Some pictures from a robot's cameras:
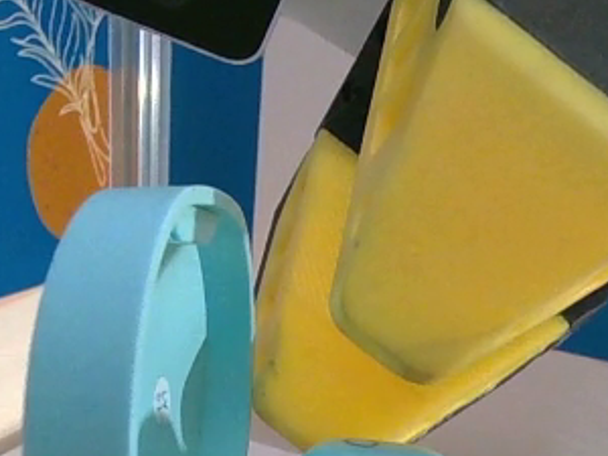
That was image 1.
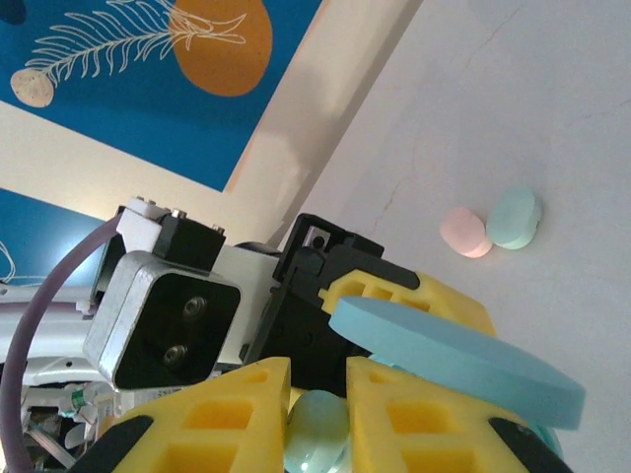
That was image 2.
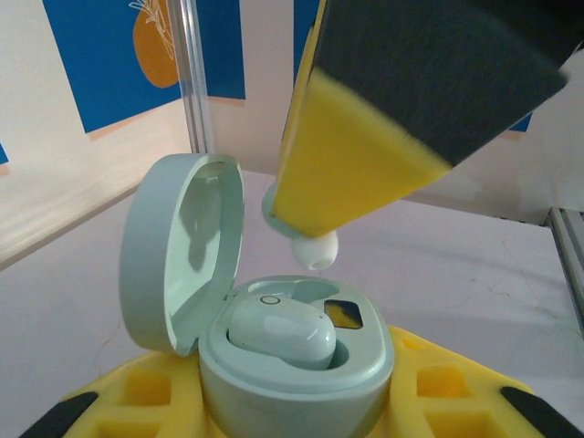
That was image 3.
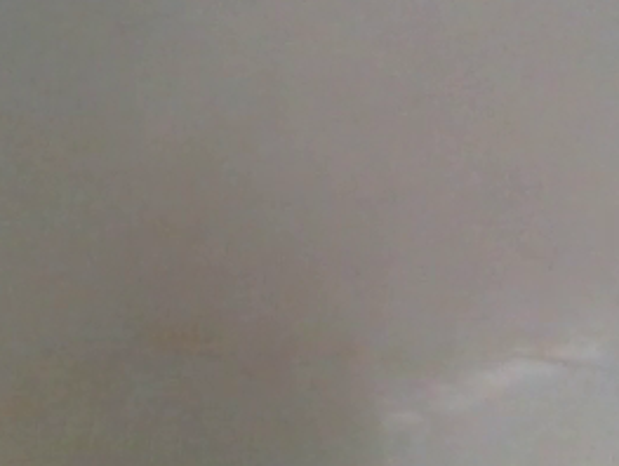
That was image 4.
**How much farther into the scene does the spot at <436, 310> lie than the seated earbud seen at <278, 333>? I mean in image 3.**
About 35.8cm.

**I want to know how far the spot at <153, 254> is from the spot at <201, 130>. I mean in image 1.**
Straight line: 73.9cm.

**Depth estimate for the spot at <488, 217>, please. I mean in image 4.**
10.7cm.

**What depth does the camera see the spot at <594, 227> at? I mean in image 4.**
Looks like 11.1cm.

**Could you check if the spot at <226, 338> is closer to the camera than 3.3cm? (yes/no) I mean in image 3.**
No

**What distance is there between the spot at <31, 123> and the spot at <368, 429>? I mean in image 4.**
Around 5.1cm.

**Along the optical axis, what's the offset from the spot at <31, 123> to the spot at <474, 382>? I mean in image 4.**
2.1cm more distance.

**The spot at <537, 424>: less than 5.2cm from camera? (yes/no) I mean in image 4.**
No

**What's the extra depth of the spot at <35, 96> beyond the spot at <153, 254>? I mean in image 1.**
By about 63.9cm.

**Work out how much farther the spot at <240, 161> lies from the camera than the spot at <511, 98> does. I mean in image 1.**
Just about 70.3cm.

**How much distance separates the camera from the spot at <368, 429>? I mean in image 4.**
The depth is 10.9cm.

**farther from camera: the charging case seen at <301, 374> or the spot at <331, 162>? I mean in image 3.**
The spot at <331, 162> is the more distant one.

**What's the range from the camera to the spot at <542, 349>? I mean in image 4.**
11.3cm from the camera.

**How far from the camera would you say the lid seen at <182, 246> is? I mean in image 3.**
About 8.3cm.

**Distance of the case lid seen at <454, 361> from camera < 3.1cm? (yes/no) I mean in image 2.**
No

